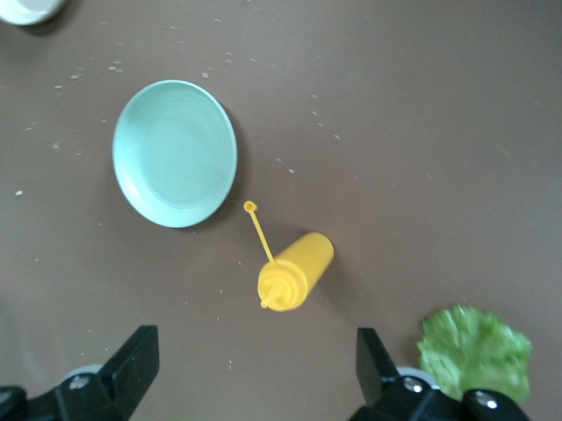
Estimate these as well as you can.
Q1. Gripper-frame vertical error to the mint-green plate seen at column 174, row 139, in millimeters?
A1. 124 millimeters up

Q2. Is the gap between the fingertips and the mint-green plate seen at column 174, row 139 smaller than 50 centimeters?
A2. yes

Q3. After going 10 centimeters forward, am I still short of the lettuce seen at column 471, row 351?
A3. yes

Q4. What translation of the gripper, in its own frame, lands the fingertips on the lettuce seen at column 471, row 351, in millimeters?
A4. 226 millimeters to the right; 123 millimeters down; 204 millimeters forward

